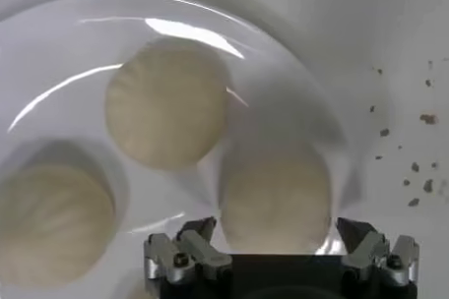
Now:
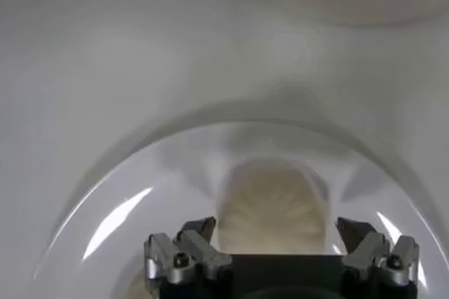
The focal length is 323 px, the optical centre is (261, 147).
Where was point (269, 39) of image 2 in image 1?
out of view
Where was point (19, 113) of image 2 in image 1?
out of view
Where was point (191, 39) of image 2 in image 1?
out of view
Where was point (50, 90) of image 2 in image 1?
out of view
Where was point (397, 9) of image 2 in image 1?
out of view
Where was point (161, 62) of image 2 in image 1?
out of view
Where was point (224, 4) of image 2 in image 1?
out of view
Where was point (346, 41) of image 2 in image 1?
out of view
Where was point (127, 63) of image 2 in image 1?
out of view
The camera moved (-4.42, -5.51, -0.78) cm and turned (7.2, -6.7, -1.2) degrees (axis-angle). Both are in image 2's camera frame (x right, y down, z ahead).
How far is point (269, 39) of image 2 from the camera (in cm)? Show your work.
In image 1: out of view, so can't triangulate
Depth ≈ 27.2 cm
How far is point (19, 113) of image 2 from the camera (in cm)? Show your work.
In image 1: out of view, so can't triangulate
Depth ≈ 26.6 cm
